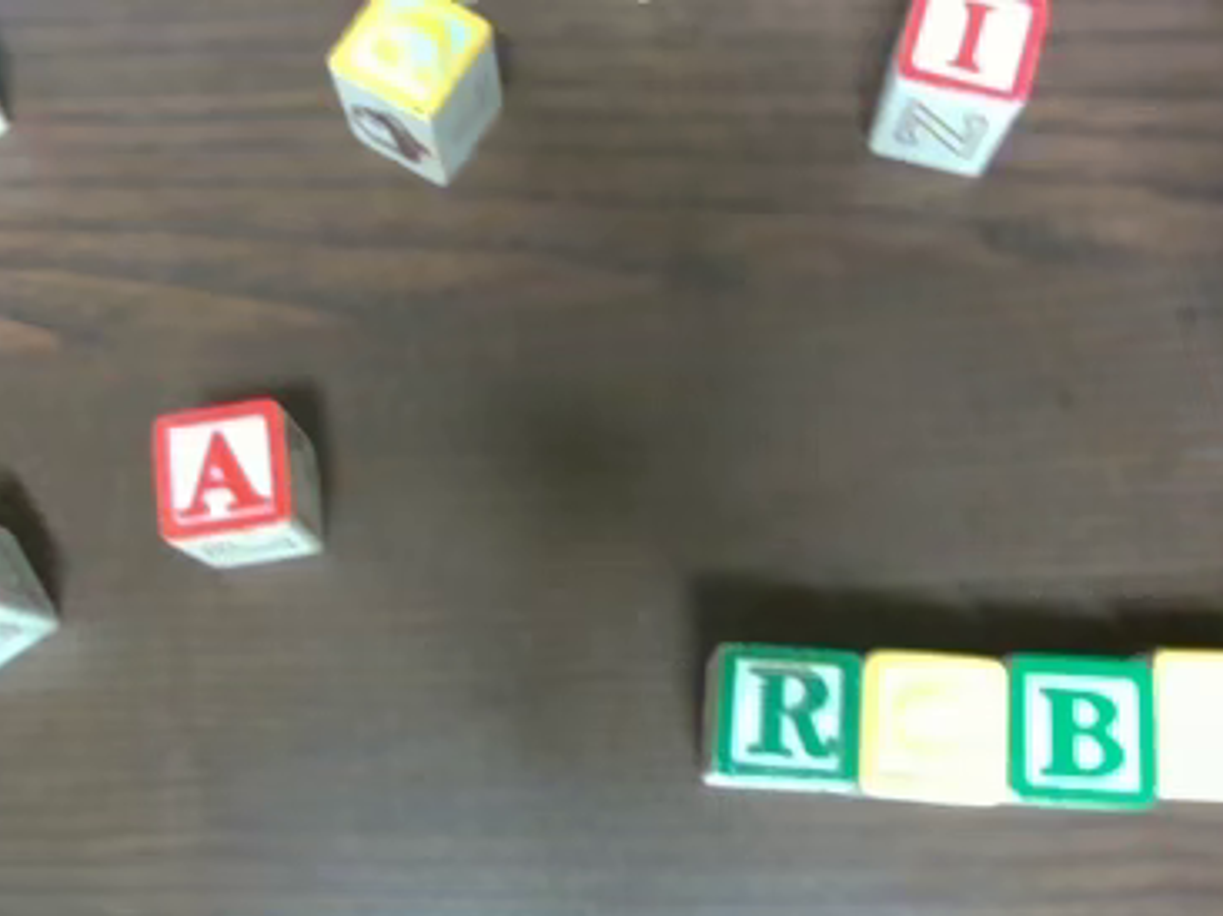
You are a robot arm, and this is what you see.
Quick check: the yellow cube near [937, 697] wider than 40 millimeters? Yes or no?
no
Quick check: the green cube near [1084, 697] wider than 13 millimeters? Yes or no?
yes
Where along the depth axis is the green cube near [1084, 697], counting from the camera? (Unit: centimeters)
22.6 centimeters
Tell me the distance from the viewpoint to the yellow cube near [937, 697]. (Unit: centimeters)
22.8 centimeters
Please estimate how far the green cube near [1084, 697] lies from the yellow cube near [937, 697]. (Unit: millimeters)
30 millimeters
